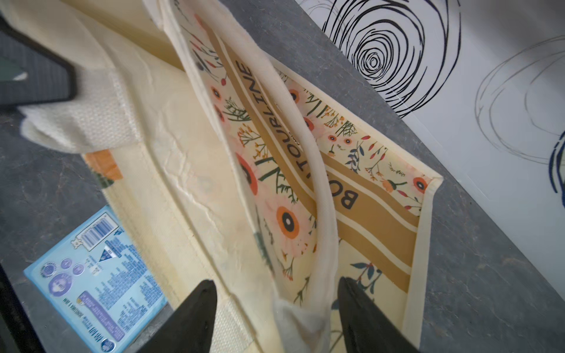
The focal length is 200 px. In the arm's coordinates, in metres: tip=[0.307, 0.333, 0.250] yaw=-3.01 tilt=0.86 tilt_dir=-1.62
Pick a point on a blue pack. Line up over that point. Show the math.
Blue pack: pixel (94, 275)
Going straight down, the gripper lands at: (245, 267)
Offset right in the picture ≈ -0.174 m
Offset up in the picture ≈ -0.007 m
Picture right, in the arm's axes = (cos(yaw), sin(yaw)) = (cos(-3.01), sin(-3.01)) = (-0.991, -0.131)
Picture up, in the arm's axes = (-sin(yaw), cos(yaw)) = (0.131, -0.991)
Move = offset right * picture right + offset up * picture up = -0.174 * (-0.991, -0.131) + (-0.007) * (0.131, -0.991) = (0.172, 0.030) m
Target = tip + move = (0.307, 0.333) + (0.172, 0.030) = (0.479, 0.363) m
Length of the move = sqrt(0.172^2 + 0.030^2) = 0.175 m
Lined up to begin with (within 0.02 m)? 0.175 >= 0.02, so no
